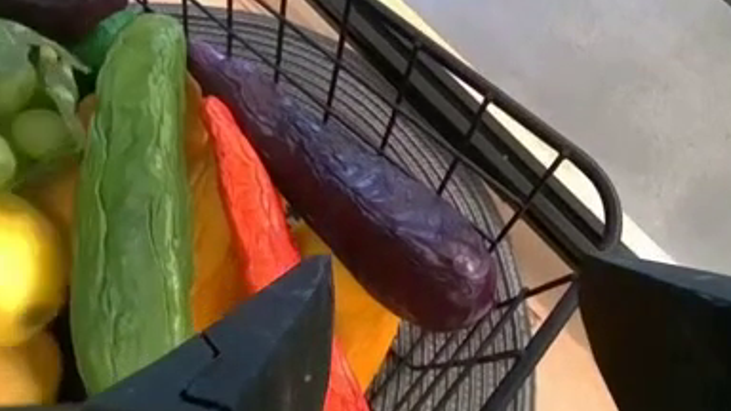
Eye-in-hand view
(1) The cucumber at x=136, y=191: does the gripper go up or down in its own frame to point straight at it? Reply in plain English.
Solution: Go down.
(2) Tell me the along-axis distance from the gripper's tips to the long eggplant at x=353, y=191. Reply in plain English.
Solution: 11.5 cm in the pointing direction.
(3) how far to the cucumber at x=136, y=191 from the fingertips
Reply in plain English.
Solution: Estimated at 13.4 cm.
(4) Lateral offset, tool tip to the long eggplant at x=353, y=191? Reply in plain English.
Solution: It comes to 3.0 cm left.
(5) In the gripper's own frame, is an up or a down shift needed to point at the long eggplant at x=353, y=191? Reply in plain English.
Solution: It's down.
